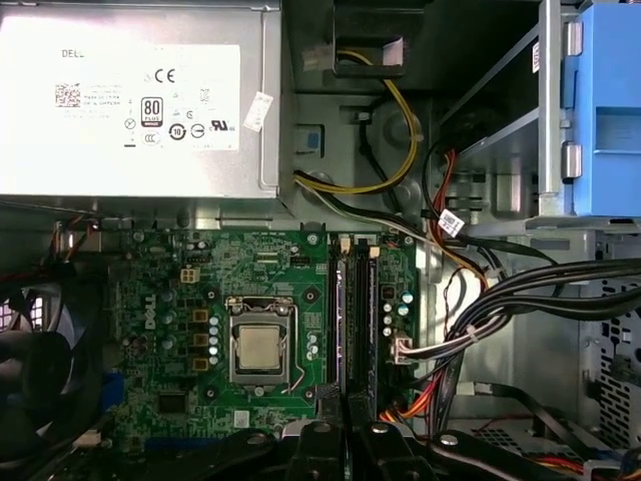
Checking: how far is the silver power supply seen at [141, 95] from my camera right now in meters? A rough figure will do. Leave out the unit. 0.16
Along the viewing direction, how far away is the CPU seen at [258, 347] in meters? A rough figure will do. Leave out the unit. 0.29
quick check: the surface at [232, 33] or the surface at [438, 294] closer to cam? surface at [232, 33]
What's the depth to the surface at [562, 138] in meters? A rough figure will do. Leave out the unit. 0.16
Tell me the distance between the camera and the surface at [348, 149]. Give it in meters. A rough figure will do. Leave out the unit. 0.31
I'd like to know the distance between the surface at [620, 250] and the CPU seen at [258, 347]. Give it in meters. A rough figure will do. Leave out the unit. 0.28
